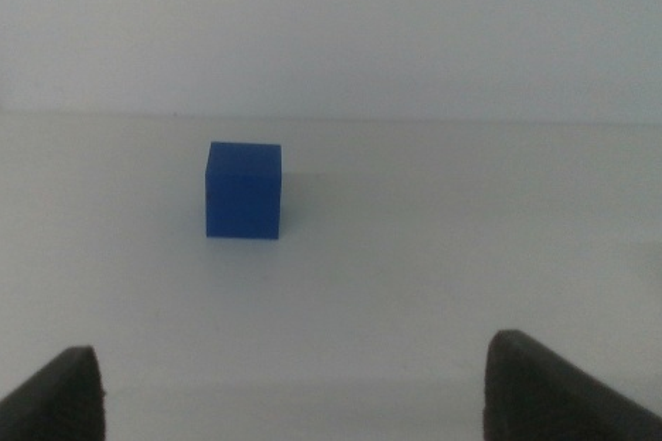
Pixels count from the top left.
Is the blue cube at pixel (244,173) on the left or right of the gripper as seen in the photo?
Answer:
Left.
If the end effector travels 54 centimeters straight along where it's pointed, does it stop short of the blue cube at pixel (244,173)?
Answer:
No.
